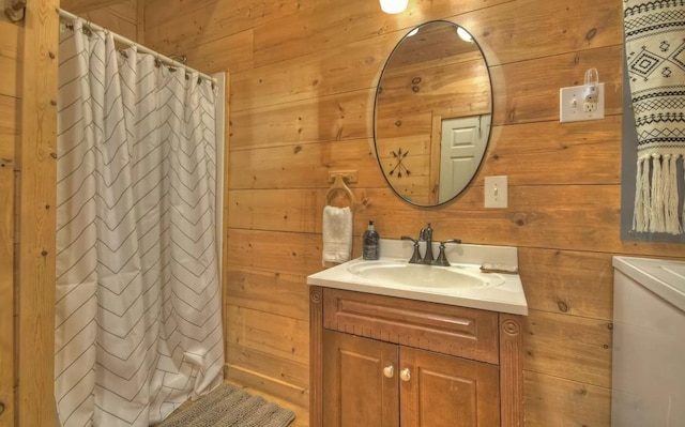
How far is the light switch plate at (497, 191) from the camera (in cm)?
127.5
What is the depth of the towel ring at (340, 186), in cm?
157.7
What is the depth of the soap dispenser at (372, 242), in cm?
143.6
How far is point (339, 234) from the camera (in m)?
1.498
